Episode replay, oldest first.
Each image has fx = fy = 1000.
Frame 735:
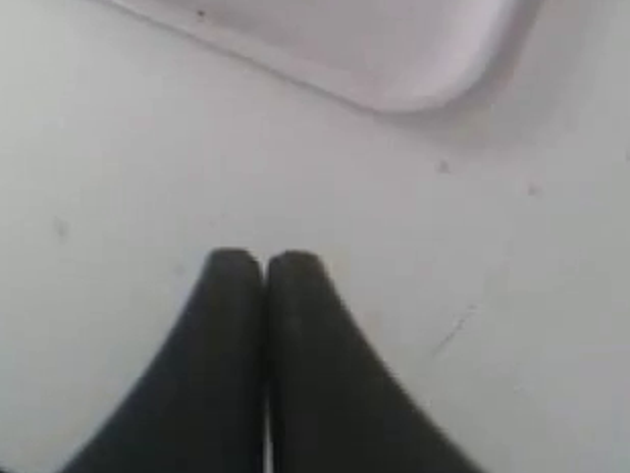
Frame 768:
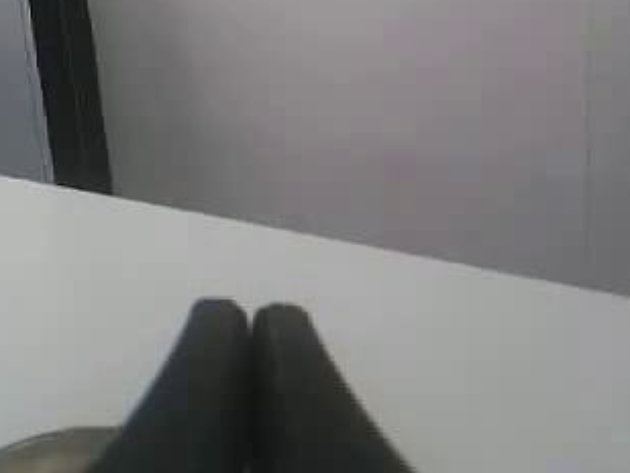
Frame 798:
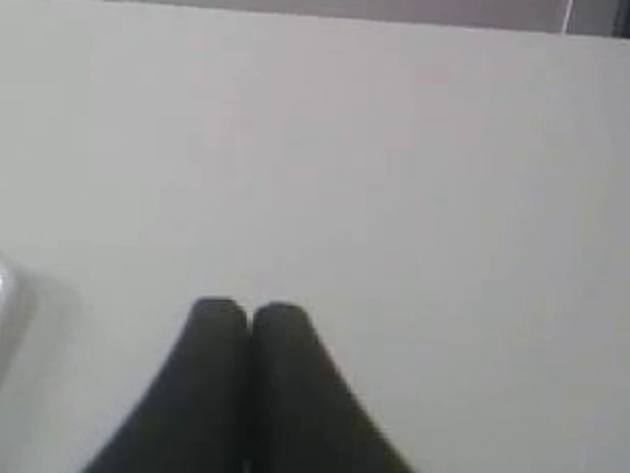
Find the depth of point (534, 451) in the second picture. It's roughly 24.2 inches from the lens.
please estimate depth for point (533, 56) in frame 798 27.2 inches from the camera.
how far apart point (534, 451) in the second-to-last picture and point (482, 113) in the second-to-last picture I'd say 27.5 inches.
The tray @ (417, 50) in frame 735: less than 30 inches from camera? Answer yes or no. yes
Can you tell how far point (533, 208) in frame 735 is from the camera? Point (533, 208) in frame 735 sits about 13.1 inches away.
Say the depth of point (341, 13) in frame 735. 13.7 inches.
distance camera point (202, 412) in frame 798 3.4 inches from the camera.
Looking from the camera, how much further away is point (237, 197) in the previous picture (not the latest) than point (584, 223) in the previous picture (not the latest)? by 9.5 inches
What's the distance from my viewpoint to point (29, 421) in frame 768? Around 24.8 inches.
